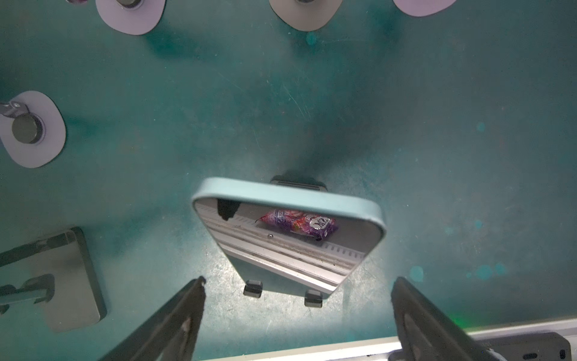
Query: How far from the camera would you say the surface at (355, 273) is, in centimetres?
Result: 24.3 cm.
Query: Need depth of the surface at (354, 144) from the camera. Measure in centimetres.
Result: 23.5 cm.
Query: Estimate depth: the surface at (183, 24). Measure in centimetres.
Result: 23.8 cm.
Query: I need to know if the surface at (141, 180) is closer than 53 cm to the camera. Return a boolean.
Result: True
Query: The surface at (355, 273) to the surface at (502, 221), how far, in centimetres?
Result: 17.5 cm.
